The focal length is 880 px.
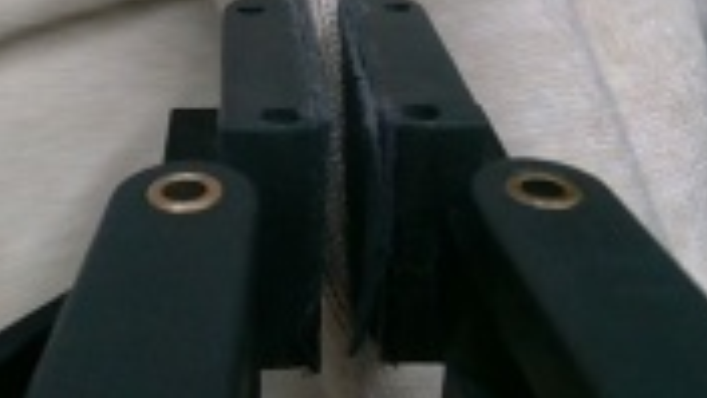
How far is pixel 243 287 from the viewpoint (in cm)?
6.7

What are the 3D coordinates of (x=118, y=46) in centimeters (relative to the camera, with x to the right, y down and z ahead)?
(-3.4, -2.2, 12.3)

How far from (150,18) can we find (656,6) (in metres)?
0.078

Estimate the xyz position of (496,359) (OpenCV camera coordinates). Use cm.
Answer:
(1.3, 1.4, 8.2)

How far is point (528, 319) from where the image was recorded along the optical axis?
0.069m

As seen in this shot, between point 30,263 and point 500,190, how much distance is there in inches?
2.42

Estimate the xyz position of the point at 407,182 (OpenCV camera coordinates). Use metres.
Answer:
(0.005, -0.002, 0.087)

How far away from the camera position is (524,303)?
6.9 cm

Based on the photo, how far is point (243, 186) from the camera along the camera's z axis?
0.257ft

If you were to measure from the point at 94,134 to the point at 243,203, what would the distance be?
0.164ft

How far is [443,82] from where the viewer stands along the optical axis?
9.3cm

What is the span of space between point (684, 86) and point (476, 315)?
0.217 ft

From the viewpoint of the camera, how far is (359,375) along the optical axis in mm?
97

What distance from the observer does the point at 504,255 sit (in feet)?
0.239

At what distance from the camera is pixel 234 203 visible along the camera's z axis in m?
0.076

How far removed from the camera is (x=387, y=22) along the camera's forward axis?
4.16 inches

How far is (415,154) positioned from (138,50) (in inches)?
2.12

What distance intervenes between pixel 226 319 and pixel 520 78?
70 millimetres
